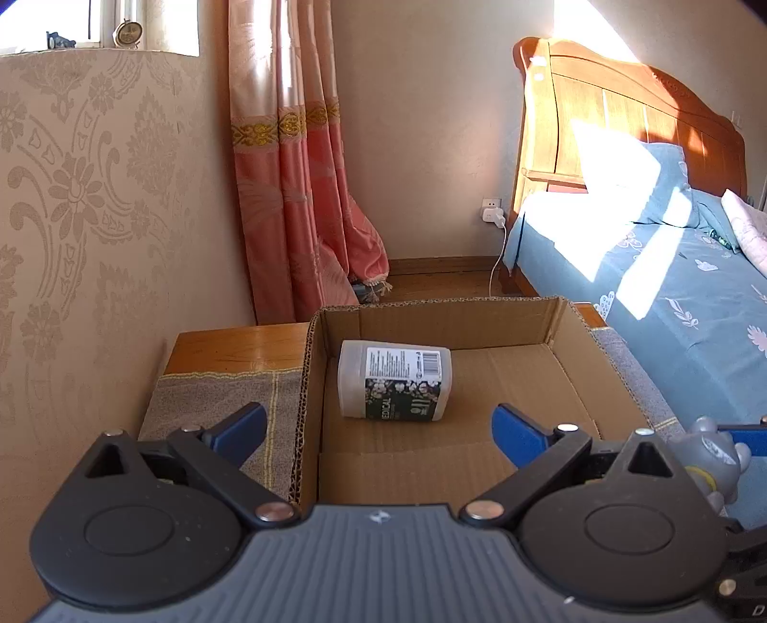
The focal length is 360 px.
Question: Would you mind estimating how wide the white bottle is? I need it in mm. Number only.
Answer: 84

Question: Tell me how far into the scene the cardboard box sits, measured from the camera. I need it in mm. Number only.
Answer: 322

